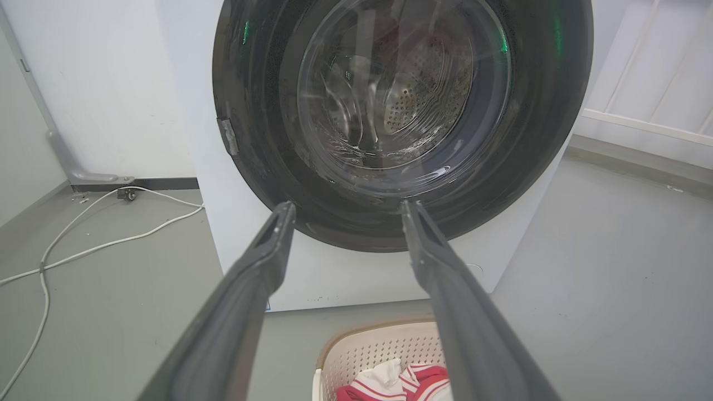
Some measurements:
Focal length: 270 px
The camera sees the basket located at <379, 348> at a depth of 49 cm.
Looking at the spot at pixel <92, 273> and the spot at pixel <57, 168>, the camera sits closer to the spot at pixel <92, 273>.
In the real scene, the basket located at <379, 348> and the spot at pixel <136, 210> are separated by 98 cm, point to point.
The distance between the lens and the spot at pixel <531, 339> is 60 cm.
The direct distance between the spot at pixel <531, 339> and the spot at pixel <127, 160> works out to 139 cm.
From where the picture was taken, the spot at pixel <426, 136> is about 48 cm away.
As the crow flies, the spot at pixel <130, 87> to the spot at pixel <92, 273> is 58 cm.
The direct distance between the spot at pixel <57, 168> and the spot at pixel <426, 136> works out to 127 cm.
